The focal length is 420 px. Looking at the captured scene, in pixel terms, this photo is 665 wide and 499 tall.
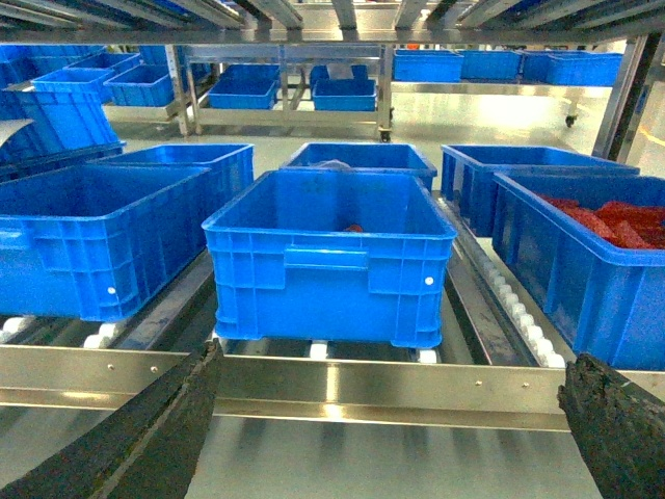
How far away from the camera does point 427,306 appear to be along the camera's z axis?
551 mm

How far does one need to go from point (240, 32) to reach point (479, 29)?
2.177ft

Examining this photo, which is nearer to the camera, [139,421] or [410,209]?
[139,421]

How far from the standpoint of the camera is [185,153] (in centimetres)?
137.7

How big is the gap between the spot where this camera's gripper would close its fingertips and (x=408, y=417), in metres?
0.482

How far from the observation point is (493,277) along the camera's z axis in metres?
0.818

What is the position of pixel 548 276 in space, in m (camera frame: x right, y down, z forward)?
(0.328, 0.029, 0.653)

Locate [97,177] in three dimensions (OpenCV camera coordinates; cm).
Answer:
(-56.9, -18.9, 96.6)

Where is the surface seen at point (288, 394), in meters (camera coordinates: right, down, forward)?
(-0.066, 0.175, 0.530)

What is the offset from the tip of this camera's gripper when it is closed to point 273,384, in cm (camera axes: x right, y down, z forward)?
(-9.3, 13.7, 42.4)

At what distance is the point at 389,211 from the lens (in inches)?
36.22

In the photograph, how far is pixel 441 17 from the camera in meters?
1.113

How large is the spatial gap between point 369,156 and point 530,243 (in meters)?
0.717

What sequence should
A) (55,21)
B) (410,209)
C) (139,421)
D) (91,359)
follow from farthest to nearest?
(55,21), (410,209), (91,359), (139,421)

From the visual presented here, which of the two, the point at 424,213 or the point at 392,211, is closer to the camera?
the point at 424,213

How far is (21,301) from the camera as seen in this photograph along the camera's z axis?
623 mm

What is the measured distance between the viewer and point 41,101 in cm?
108.8

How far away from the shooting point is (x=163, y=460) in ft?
0.243

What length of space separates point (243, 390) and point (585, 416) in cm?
49.6

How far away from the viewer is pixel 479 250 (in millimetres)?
944

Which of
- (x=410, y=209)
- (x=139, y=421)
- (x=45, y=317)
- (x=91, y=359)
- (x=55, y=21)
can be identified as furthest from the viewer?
(x=55, y=21)

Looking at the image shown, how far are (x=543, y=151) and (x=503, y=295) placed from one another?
78.6 centimetres

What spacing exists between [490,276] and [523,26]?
729 millimetres

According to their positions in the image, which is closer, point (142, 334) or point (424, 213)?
point (142, 334)

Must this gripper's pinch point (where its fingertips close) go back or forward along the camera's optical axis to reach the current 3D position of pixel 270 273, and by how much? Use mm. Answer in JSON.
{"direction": "forward", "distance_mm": 434}

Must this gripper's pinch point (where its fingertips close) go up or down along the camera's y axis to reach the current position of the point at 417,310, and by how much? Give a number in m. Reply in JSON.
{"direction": "down", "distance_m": 0.047}

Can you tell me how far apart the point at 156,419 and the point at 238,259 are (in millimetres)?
466
